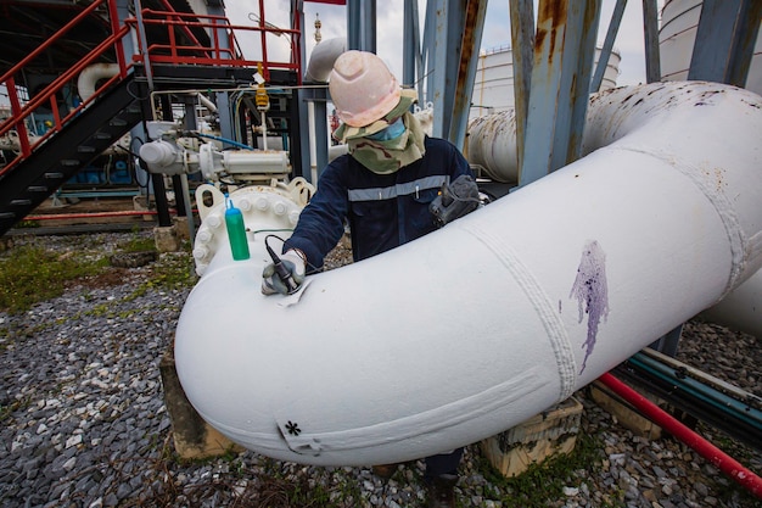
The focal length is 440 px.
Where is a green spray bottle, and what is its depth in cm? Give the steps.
Position in the image: (236, 232)
Opposite edges: (227, 196), (241, 260)
Size in the image = √((241 − 227)² + (260 − 196)²) = 66 px
Real size ≈ 22.2 cm
Distance from the camera = focal length × real size ÷ size in the image = 440 × 22.2 ÷ 66 = 148.0 cm
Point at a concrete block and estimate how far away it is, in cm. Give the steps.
Position in the image: (534, 439)
Opposite edges: (489, 462), (581, 414)
Size in the image = √((581 − 489)² + (462 − 414)²) = 104 px
Real size ≈ 40.7 cm
Distance from the camera = focal length × real size ÷ size in the image = 440 × 40.7 ÷ 104 = 172.2 cm
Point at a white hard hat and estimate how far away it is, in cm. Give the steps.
Position in the image: (363, 88)
Opposite edges: (349, 51), (374, 121)
Size in the image = √((374 − 349)² + (121 − 51)²) = 74 px
Real size ≈ 23.6 cm
Distance from the camera = focal length × real size ÷ size in the image = 440 × 23.6 ÷ 74 = 140.3 cm
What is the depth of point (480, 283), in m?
1.009
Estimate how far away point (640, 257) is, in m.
1.018
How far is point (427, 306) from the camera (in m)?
1.016
